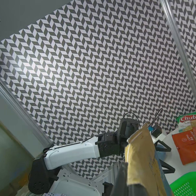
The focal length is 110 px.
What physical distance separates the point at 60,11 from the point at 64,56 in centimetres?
20.2

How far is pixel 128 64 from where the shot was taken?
0.652 metres

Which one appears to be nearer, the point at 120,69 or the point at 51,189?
the point at 51,189

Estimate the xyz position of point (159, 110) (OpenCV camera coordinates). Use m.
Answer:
(0.426, 0.082, 0.683)

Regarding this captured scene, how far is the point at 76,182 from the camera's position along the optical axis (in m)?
0.434

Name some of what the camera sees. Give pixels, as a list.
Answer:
- tan potato chips bag (142, 156)

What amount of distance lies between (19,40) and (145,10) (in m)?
0.693

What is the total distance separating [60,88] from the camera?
70.3 centimetres

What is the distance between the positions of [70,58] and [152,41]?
0.492 metres

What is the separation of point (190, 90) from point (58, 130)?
0.913 metres

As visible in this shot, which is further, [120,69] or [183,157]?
[120,69]

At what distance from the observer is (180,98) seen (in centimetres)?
66.1

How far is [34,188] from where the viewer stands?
40.7cm

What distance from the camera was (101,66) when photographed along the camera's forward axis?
66.4cm

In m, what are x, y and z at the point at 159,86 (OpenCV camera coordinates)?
(0.408, -0.070, 0.660)

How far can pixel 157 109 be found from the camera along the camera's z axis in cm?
68.6

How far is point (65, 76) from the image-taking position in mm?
689

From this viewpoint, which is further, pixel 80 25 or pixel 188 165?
pixel 80 25
